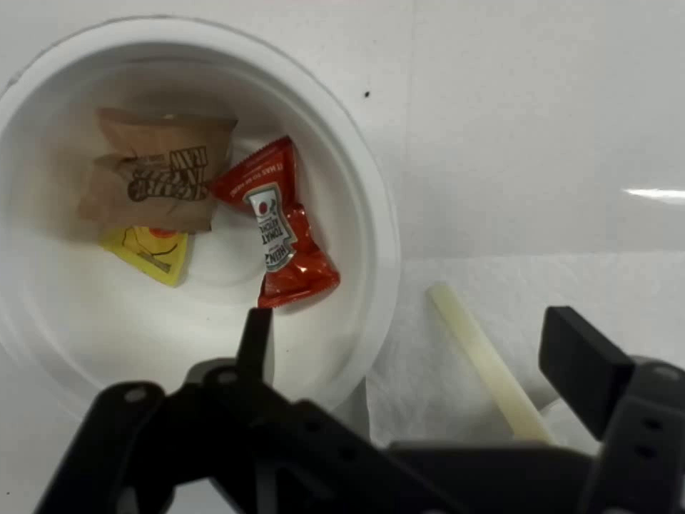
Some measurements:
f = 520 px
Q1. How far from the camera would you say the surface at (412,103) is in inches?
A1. About 8.2 inches.

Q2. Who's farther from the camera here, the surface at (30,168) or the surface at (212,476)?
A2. The surface at (30,168) lies farther out.

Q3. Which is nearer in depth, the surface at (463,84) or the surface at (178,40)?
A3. the surface at (178,40)

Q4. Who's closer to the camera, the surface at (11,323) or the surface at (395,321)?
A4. The surface at (11,323) is the nearer one.

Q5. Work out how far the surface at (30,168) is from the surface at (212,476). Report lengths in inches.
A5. 5.5 inches

